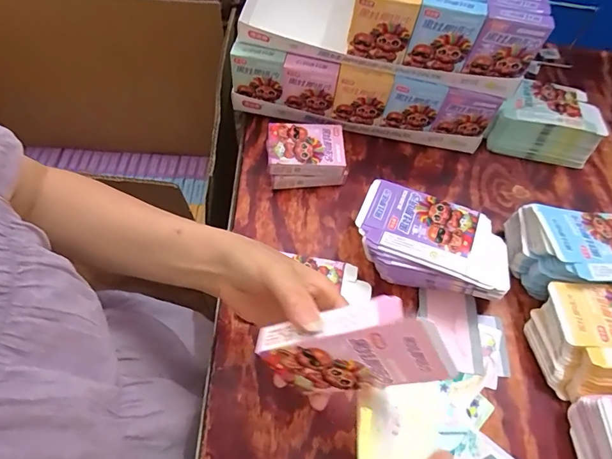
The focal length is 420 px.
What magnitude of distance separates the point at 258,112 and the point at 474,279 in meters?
0.351

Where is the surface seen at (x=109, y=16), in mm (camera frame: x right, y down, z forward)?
(-374, -404, 792)

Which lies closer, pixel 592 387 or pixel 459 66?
pixel 592 387

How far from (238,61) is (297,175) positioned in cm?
15.5

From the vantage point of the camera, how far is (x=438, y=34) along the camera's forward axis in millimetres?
442

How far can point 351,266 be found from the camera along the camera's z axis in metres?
0.467

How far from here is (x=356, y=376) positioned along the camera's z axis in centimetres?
29.2

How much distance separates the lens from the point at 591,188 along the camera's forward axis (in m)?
0.556

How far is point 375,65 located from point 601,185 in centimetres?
35.0

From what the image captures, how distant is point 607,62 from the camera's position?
712 mm

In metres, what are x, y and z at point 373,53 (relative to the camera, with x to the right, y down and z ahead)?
(0.077, -0.201, 0.477)

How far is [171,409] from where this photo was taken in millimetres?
379

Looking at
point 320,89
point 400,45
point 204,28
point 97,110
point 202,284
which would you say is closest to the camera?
point 202,284

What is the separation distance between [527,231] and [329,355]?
0.299m

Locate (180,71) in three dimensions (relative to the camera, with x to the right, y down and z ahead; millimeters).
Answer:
(-248, -311, 824)

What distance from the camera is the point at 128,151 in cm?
93.2

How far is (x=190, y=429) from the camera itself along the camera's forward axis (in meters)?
0.389

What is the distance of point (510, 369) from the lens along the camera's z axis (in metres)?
0.424

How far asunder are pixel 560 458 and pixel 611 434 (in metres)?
0.056

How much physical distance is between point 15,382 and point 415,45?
0.457 metres

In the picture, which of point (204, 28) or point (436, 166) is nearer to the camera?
point (436, 166)

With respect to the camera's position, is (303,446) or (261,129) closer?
(303,446)

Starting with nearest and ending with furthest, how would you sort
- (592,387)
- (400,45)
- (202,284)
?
(202,284) → (592,387) → (400,45)
